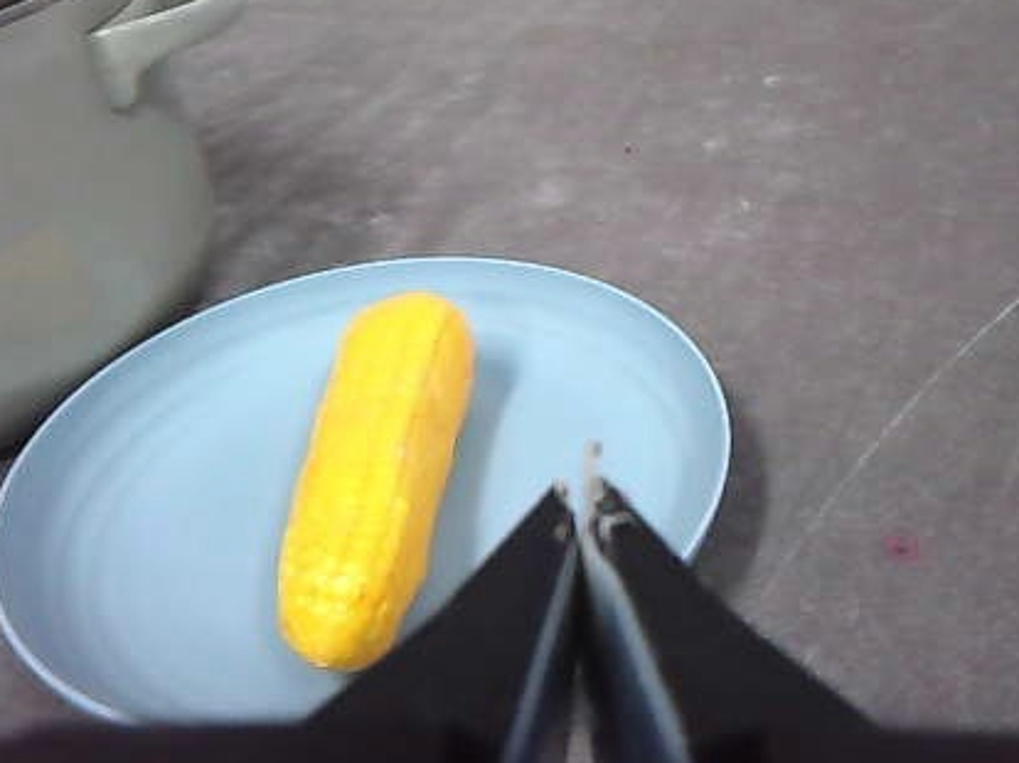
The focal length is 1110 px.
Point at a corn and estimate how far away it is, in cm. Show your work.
Pixel: (375, 473)
Edges: (306, 462), (442, 496)
Size in pixels = sqrt((442 - 306)^2 + (496 - 462)^2) = 140 px
Physical size: about 3.6 cm
Distance = focal length * physical size / size in pixels = 1110 * 3.6 / 140 = 28.5 cm
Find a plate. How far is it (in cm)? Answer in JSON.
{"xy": [139, 515], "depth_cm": 31.7}
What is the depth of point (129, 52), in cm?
33.4
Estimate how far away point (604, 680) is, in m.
0.105
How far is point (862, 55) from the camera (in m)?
0.598
